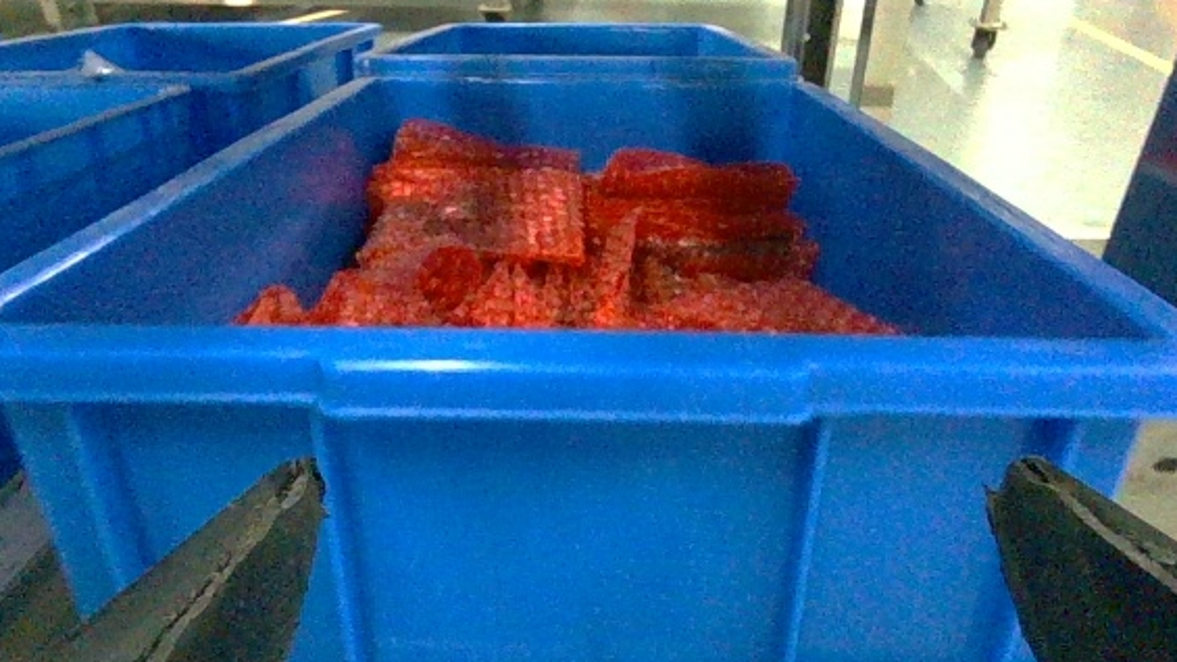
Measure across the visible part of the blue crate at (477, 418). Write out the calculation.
Actual span ≈ 30.3 cm
Edge pixels: (7, 408), (1132, 432)
Span in the image = sqrt((1132 - 7)^2 + (432 - 408)^2) = 1125 px
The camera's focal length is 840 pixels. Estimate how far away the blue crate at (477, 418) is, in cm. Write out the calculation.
Depth = focal length * actual span / span in the image = 840 * 30.3 / 1125 = 22.6 cm
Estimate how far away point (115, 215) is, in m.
0.31
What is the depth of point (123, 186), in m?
0.54
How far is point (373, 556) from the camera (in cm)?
24.1
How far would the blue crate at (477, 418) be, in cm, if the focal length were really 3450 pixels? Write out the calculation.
Depth = focal length * actual span / span in the image = 3450 * 30.3 / 1125 = 92.9 cm
